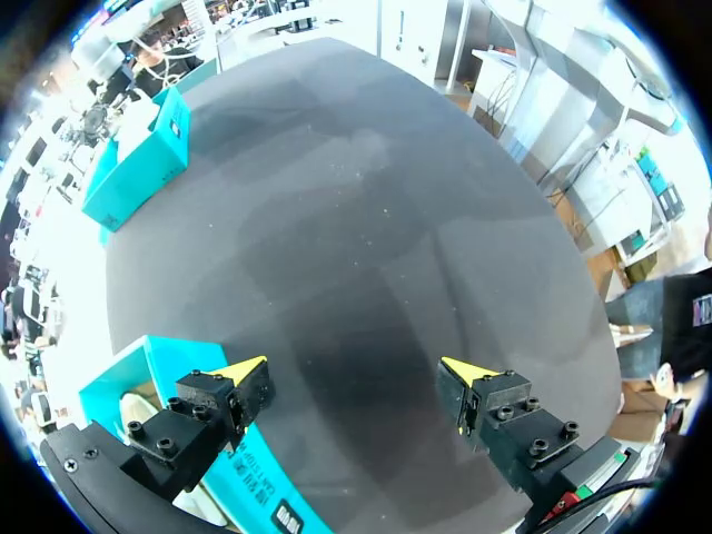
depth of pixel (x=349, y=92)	45.2 cm
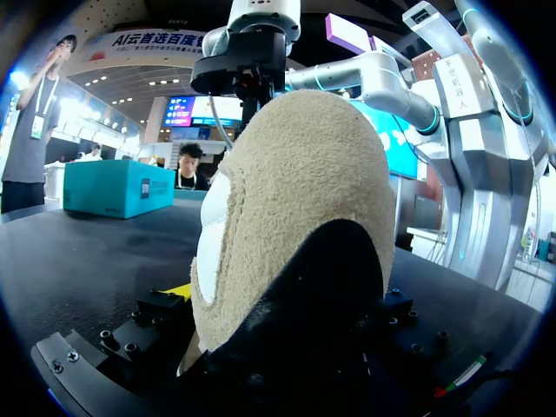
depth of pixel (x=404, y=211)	166.6 cm
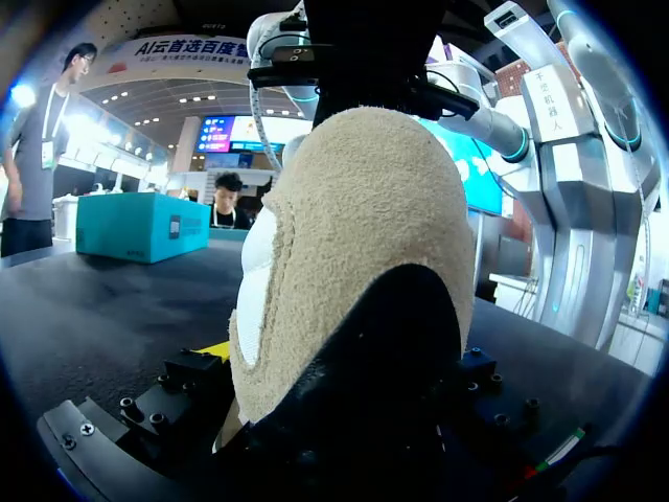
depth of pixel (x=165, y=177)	463.0 cm
